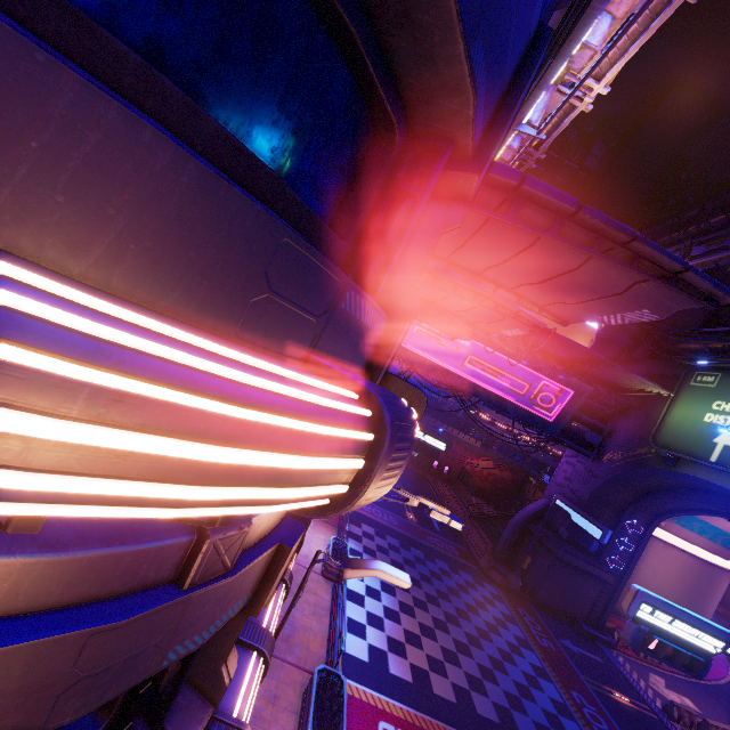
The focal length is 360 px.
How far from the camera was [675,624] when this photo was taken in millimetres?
10766

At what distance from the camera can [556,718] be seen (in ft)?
50.2

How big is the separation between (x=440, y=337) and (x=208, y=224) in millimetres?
23801

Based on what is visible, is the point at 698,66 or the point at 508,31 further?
the point at 698,66

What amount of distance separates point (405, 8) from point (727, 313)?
113ft

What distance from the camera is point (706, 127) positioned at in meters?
62.2

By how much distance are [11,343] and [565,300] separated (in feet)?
28.3

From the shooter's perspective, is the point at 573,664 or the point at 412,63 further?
the point at 573,664

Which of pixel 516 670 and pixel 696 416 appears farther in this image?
pixel 696 416

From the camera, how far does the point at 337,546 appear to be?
58.0ft

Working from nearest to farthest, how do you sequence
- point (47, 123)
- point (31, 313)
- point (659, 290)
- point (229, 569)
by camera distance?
point (31, 313)
point (47, 123)
point (229, 569)
point (659, 290)

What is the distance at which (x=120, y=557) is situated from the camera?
6.85 ft

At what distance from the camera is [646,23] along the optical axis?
1241 centimetres

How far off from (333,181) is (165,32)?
4.47 ft

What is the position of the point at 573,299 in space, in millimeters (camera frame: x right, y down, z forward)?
(4266, -1344, 7480)

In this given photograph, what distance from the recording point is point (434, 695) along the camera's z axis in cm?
1333

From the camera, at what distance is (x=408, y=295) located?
396cm

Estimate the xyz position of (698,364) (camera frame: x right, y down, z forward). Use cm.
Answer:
(1895, -3, 2073)

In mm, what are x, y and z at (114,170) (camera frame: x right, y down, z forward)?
(-934, -725, 1361)

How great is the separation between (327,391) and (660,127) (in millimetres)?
87411

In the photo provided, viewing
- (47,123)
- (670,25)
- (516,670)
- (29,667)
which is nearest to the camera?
(47,123)

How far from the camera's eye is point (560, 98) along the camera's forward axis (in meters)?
16.0

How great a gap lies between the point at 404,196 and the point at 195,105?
2.08m
